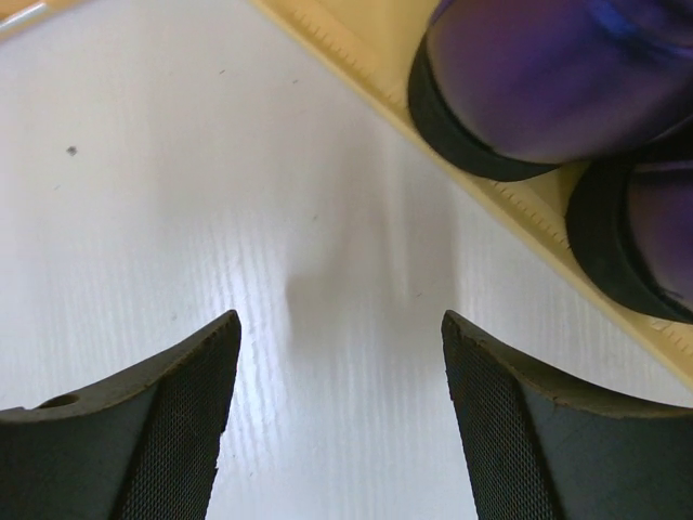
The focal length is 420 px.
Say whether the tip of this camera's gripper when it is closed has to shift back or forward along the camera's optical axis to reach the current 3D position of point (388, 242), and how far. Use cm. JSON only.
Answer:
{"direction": "forward", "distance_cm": 3.2}

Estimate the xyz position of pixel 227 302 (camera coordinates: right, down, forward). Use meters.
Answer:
(-0.051, 0.018, 0.187)

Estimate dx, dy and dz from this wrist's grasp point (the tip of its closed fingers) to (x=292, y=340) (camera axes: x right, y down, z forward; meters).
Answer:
(-0.021, 0.014, 0.038)

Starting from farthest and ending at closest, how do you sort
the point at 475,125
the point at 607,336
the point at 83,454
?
the point at 607,336 → the point at 475,125 → the point at 83,454

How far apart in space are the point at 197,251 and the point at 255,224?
1.12 inches

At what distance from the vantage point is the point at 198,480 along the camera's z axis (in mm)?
105

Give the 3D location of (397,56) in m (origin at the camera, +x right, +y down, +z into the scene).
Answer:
(0.022, -0.084, 0.173)

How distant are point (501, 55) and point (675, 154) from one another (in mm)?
63

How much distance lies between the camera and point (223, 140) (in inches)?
7.16

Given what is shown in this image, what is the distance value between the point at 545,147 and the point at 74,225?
19.2 centimetres

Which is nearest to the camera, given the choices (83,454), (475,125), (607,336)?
(83,454)

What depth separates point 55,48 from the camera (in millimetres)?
183

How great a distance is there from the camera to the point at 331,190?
18.1 centimetres

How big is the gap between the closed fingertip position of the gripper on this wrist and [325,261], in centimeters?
4.1

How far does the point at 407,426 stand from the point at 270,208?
113 millimetres

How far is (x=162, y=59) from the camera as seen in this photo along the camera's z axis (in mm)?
181

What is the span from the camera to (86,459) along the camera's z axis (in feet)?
0.20

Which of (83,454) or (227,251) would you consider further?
(227,251)

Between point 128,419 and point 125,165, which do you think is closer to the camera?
point 128,419

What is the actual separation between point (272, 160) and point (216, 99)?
1.41 inches

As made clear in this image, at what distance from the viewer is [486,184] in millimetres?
175

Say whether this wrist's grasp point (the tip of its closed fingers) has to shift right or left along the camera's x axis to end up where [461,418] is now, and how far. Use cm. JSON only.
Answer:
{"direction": "right", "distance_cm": 3.7}

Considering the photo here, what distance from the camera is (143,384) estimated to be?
0.279 ft

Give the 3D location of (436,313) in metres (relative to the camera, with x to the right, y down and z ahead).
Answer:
(0.040, 0.023, 0.182)

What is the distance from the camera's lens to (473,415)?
0.11 metres

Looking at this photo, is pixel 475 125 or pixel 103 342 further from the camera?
pixel 103 342

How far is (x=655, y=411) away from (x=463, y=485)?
0.492 feet
